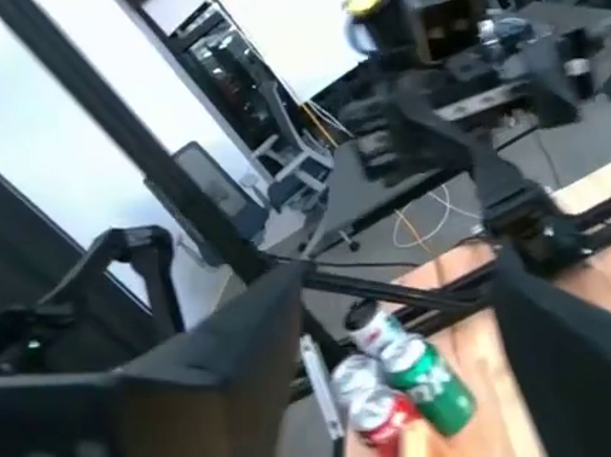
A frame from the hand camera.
How far in the gripper's pointing direction does the green can at <421, 373> lie beyond the fingertips? (Unit: mm)
314 mm.
From the camera's perspective on the wrist, up or down to point at the red can at <382, 412>?
Down.
Which side would I find the green can at <421, 373> on relative to my fingers, left or right?
Right.
Before grasping, in my camera's picture, do I need to go up or down to point straight at the green can at <421, 373>?
Down.
Give the depth of the red can at <382, 412> relative to the camera. (Unit: mm)
478 mm.
